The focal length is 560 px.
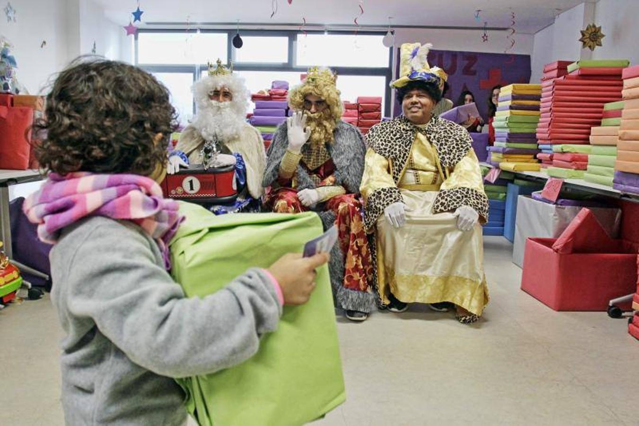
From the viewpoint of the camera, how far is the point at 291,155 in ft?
10.8

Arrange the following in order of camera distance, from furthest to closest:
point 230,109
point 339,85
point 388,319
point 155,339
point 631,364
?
point 339,85 > point 230,109 > point 388,319 > point 631,364 > point 155,339

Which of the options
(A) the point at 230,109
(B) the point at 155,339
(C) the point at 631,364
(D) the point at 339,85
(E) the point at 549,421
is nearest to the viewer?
(B) the point at 155,339

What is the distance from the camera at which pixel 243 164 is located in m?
3.46

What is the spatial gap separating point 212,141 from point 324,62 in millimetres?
5534

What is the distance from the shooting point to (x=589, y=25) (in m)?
5.14

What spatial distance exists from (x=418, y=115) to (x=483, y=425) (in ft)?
6.19

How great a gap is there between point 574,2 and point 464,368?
561 cm

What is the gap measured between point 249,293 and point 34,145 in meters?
0.45

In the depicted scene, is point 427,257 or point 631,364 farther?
point 427,257

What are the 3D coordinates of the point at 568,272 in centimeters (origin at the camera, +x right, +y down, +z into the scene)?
(138, 33, 313)

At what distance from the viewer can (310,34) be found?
27.9 ft

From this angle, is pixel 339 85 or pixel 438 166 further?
pixel 339 85

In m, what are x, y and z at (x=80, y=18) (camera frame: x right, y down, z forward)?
(-2.94, -2.39, 6.93)

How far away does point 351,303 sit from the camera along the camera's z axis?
9.86 ft

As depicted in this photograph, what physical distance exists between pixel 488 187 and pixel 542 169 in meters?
0.74

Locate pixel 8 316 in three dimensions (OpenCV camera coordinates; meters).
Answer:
(-1.63, 0.54, 2.95)

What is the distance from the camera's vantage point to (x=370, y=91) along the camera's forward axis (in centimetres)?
873

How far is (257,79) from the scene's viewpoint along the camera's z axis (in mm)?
8820

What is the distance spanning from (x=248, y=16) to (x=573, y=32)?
13.9 ft

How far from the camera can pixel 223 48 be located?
345 inches

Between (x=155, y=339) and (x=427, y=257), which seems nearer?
(x=155, y=339)

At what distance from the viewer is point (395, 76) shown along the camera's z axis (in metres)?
8.20
